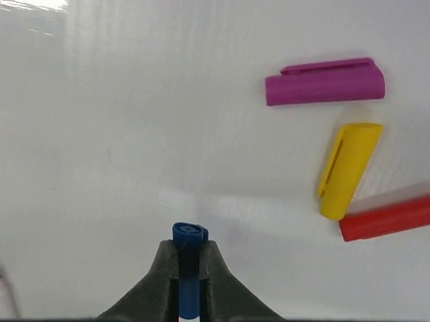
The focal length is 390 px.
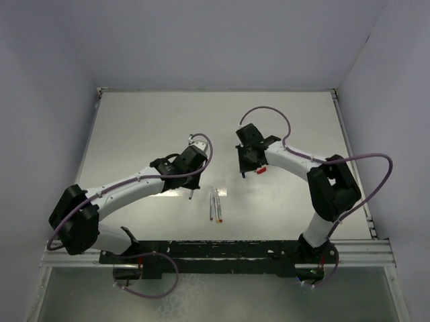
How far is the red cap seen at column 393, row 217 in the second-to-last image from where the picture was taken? 15.8 centimetres
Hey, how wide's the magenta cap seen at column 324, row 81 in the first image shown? 1.4 centimetres
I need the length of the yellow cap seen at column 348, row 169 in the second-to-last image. 4.1 centimetres
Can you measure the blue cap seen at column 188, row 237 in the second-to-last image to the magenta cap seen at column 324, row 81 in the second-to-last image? 7.4 centimetres
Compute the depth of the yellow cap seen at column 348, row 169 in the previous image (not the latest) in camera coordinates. 14.9 centimetres
